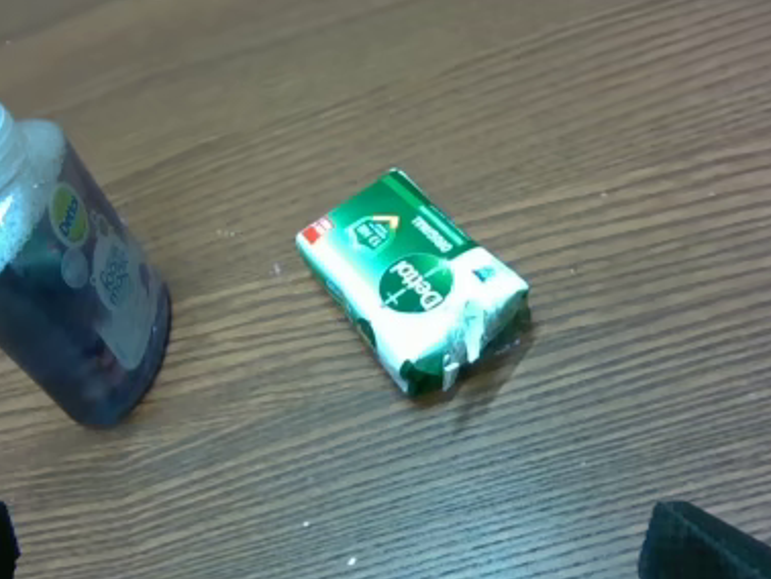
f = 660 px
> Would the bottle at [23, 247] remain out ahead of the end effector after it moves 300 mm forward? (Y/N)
N
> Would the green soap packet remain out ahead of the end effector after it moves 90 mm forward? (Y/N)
Y
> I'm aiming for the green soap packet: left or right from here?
right
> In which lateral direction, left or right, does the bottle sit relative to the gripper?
left
